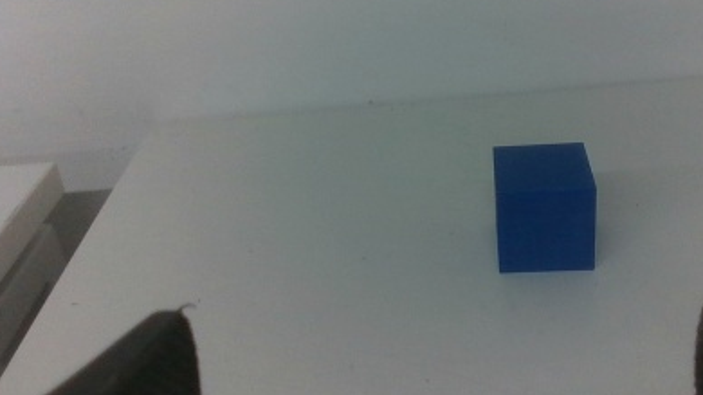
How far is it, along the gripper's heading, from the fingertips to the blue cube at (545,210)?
roughly 266 millimetres
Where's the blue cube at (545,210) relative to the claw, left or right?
right
